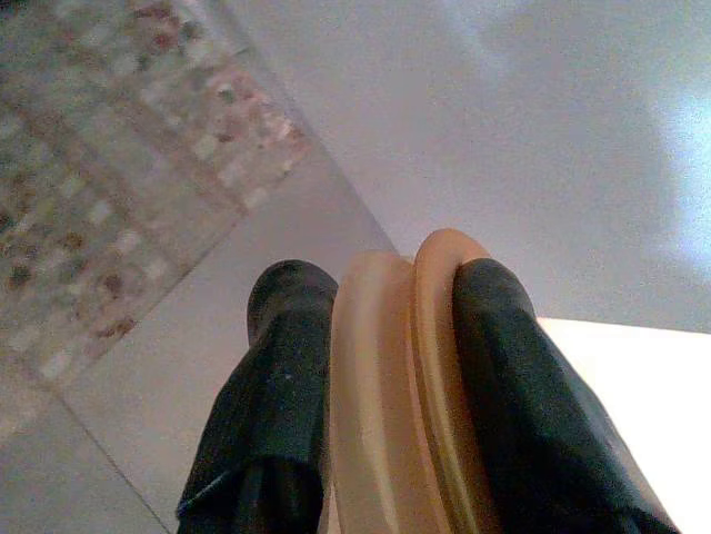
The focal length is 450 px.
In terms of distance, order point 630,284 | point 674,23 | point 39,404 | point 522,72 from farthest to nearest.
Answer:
point 39,404
point 630,284
point 522,72
point 674,23

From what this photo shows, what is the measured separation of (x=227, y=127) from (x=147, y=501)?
53.3 cm

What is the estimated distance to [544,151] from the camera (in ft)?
0.918

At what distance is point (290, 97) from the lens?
0.645 metres

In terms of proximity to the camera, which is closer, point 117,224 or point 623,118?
point 623,118

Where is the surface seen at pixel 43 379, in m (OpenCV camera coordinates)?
(-0.419, 0.150, 0.597)

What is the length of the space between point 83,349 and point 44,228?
16.8 cm

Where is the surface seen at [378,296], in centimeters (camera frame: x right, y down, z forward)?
(0.3, 0.5, 8.2)

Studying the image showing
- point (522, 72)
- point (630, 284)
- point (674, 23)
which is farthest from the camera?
point (630, 284)

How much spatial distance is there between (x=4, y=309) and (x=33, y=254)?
3.14 inches

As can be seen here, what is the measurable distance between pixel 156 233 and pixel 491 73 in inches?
19.91

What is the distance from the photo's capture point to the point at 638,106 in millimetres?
208

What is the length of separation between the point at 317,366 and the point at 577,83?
0.228 m

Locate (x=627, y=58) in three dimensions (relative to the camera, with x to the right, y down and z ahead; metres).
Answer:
(0.117, -0.091, 0.198)

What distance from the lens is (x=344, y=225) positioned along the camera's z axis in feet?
2.214

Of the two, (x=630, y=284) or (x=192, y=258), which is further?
(x=192, y=258)

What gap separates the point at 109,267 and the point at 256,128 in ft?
0.909

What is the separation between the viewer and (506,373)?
6.0cm

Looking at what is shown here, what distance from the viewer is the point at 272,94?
648 mm

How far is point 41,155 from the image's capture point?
59.2cm

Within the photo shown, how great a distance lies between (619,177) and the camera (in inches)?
9.64

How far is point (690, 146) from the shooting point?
20.0cm

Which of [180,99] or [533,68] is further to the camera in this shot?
[180,99]
